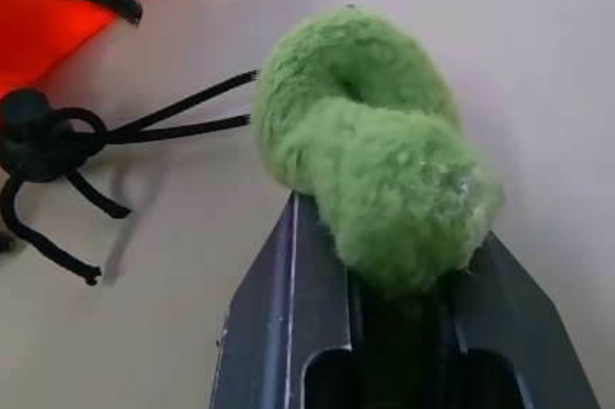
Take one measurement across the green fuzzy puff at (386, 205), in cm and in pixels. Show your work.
Real size: about 2.0 cm
Edge pixels: (330, 229), (485, 165)
Size in pixels = sqrt((485 - 330)^2 + (229 - 165)^2) = 168 px
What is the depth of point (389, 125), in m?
0.07
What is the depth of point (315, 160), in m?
0.07
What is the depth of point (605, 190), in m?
0.11
